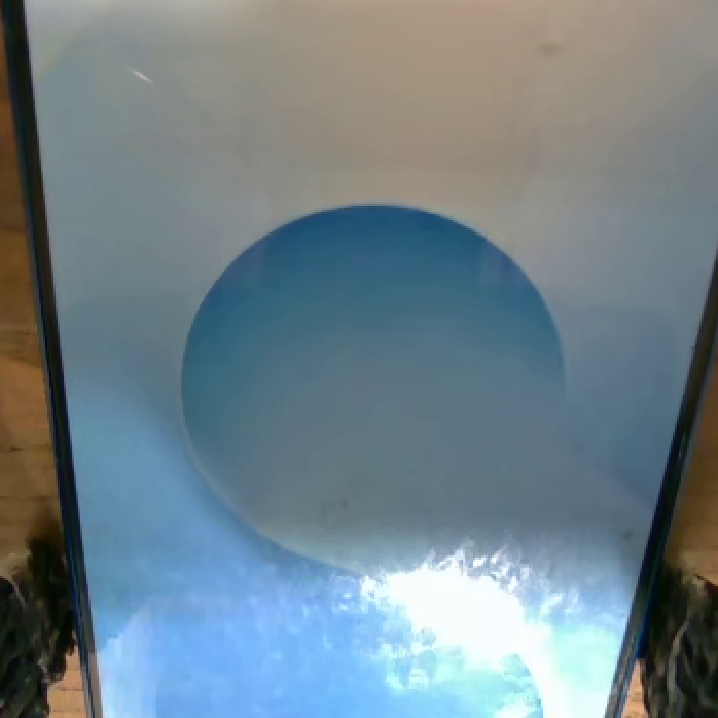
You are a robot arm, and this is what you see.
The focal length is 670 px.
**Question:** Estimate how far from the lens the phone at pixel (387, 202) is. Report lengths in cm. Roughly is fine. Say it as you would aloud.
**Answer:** Seven centimetres

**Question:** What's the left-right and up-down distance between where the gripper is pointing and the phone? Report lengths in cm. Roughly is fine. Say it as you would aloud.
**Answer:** Right: zero centimetres, then up: six centimetres

